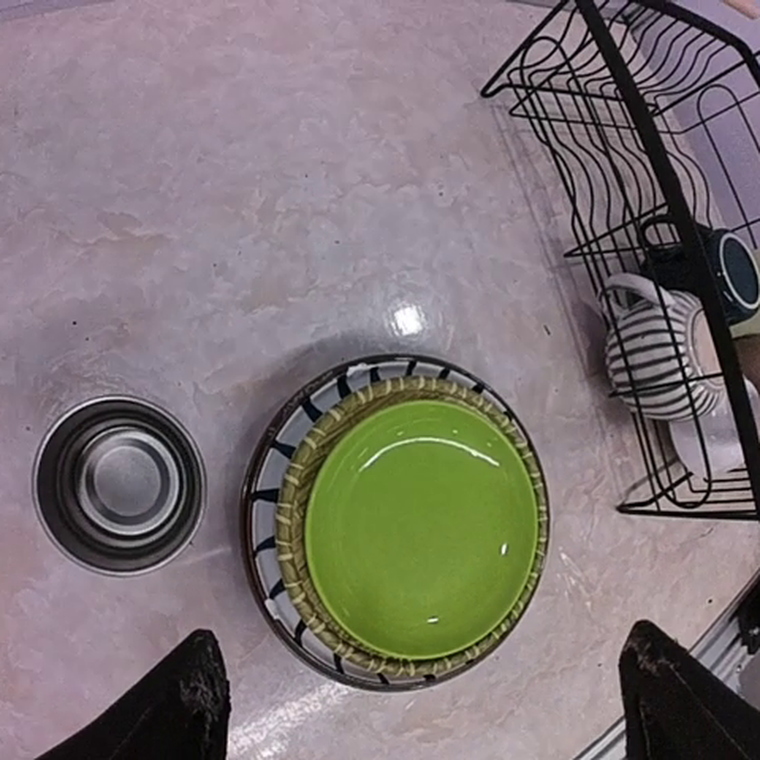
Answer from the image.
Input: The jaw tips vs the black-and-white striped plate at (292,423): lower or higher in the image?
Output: lower
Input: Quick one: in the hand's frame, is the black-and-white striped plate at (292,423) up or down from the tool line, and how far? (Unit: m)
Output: down by 0.068 m
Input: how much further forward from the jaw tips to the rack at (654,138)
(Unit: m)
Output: 0.285 m
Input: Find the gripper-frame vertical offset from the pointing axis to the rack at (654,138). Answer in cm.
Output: up by 8.9 cm
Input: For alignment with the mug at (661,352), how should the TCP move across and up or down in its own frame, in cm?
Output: right by 17.5 cm; down by 5.8 cm
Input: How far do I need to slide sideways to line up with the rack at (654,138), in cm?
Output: right by 15.3 cm
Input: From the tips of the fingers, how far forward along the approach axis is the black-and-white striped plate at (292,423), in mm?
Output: 202 mm
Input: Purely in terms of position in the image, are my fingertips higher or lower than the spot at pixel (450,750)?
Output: higher
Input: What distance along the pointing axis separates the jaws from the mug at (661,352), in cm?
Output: 28.0 cm
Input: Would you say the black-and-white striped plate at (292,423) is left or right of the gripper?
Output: left
